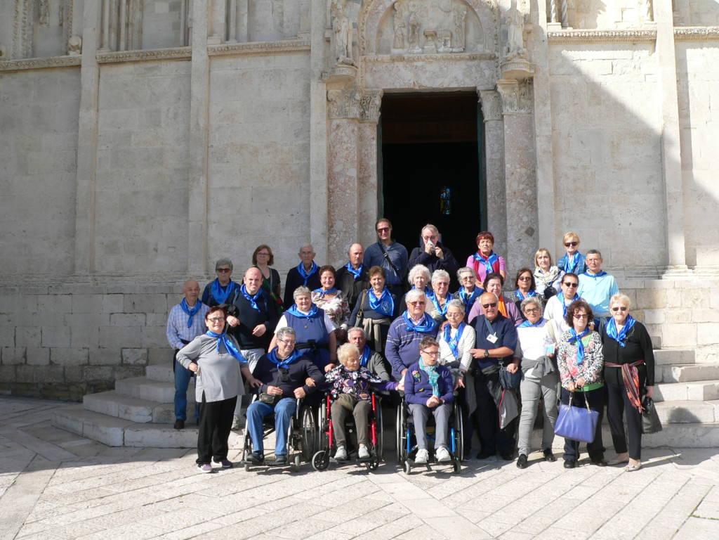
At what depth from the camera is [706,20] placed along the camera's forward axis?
10719 millimetres

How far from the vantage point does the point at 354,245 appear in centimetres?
778

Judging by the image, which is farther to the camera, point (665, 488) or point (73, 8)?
point (73, 8)

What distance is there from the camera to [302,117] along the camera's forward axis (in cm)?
1078

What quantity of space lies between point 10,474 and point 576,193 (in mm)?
8230

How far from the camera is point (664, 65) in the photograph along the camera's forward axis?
1034 cm

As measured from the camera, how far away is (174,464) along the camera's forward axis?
672cm

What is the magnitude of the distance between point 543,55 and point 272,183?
4.62 metres

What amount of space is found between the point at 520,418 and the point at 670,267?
188 inches

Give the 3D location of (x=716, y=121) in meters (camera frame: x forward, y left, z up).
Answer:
(10.30, -5.37, 2.22)

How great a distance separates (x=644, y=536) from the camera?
4.52m

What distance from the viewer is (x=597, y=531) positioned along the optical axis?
4.61 m

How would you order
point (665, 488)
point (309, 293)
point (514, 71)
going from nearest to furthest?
point (665, 488), point (309, 293), point (514, 71)

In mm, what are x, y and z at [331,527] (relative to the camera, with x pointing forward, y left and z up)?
(4746, 192, -1785)

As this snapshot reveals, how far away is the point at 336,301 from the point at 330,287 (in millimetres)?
171

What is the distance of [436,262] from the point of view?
7695 mm

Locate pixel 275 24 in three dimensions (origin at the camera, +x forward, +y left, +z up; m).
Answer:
(11.16, 1.37, 3.99)

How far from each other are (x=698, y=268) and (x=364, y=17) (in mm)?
6373

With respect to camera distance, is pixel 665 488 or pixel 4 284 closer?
pixel 665 488

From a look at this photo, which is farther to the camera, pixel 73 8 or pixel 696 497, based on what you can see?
pixel 73 8

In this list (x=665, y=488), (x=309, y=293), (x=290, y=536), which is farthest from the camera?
(x=309, y=293)

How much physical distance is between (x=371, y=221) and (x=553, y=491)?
5.90 metres

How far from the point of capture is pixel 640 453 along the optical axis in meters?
6.45
